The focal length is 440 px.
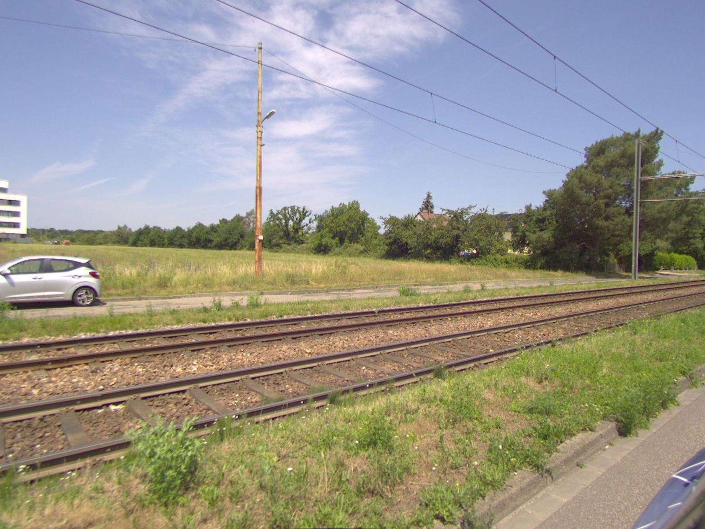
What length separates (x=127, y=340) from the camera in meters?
8.28

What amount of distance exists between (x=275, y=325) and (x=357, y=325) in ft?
6.47

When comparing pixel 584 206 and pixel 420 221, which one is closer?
pixel 584 206

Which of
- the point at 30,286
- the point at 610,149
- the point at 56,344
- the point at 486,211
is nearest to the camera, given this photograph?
the point at 56,344

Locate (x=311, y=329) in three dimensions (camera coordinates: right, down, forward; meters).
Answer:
(-0.89, 1.36, 9.40)

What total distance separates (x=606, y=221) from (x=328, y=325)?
40532mm

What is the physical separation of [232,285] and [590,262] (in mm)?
42089

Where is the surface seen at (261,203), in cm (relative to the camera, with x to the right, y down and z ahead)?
(-446, -289, 2112)

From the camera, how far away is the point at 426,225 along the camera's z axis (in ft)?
201

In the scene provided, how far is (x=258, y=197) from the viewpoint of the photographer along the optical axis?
21.1 metres

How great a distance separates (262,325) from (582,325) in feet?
28.2

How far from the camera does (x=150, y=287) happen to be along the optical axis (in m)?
16.9

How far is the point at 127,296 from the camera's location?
1543 centimetres

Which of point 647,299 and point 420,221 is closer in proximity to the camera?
point 647,299

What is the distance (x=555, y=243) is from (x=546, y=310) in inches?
1490

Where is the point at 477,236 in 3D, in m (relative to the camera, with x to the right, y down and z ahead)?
(15.38, -3.39, 54.54)

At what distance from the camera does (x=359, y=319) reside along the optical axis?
468 inches

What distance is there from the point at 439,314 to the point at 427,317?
55 centimetres

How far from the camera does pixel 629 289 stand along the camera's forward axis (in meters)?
25.9

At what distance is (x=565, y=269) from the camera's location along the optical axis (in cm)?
4786

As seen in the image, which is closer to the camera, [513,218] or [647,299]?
[647,299]

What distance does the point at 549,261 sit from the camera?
165ft

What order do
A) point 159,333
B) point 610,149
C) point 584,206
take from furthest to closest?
point 610,149, point 584,206, point 159,333
